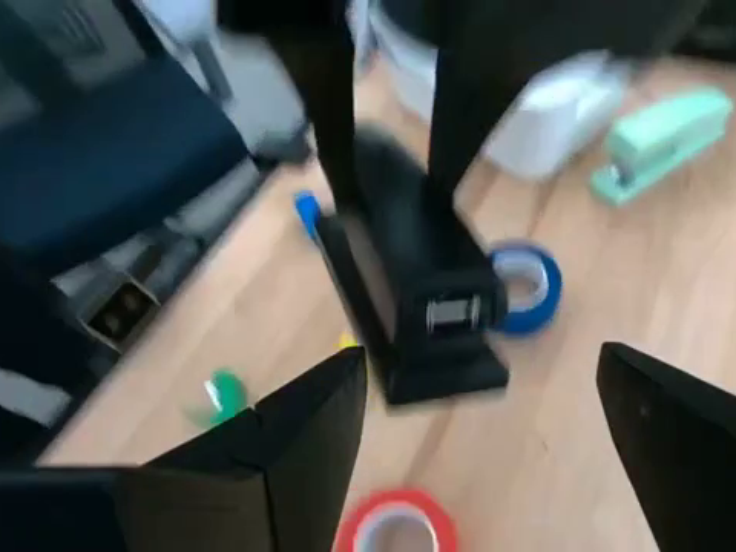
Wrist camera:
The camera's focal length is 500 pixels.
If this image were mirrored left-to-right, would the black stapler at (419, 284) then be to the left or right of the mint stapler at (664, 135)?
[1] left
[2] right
[2] right
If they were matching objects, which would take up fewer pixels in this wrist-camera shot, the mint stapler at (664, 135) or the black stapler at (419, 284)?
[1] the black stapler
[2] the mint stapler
[2] the mint stapler
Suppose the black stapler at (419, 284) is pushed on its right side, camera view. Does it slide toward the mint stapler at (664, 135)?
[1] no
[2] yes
[1] no
